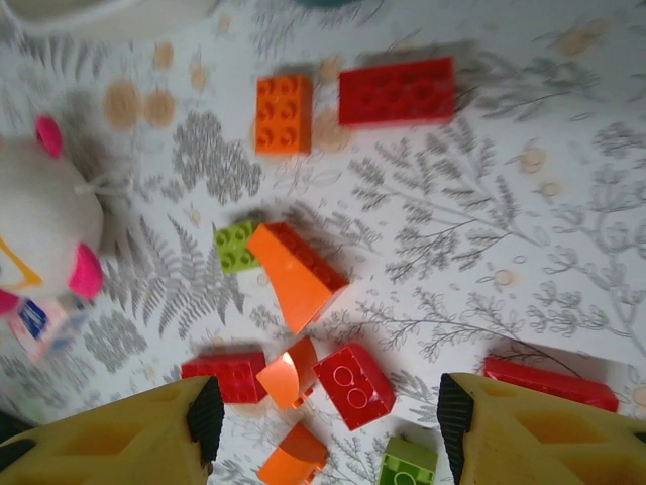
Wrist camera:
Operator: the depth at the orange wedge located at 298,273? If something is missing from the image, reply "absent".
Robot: It's 0.240 metres away.
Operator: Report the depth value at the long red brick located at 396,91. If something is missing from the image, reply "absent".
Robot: Somewhere near 0.219 metres.
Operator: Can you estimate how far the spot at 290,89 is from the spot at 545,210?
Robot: About 0.164 metres, straight-line.
